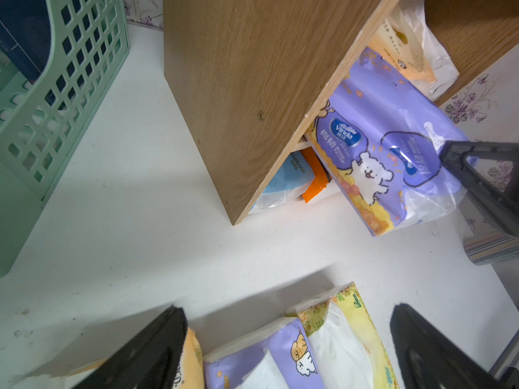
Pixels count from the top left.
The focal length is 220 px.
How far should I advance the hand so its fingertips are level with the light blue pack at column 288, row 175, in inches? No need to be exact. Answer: The fingertips would draw even with the light blue pack at column 288, row 175 after a forward move of 8 in.
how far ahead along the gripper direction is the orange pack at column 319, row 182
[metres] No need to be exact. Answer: Moving straight along its axis, the tool tip reaches the level of the orange pack at column 319, row 182 after 0.22 m.
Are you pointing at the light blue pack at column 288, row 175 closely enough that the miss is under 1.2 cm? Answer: no
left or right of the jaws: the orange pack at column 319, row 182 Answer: Relative to my fingers, the orange pack at column 319, row 182 is on my right.
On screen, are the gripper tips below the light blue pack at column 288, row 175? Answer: Yes.
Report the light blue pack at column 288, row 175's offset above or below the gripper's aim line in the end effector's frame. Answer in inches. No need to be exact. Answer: The up/down move of the end effector in its own frame that lines it up with the light blue pack at column 288, row 175 is 1 in down.
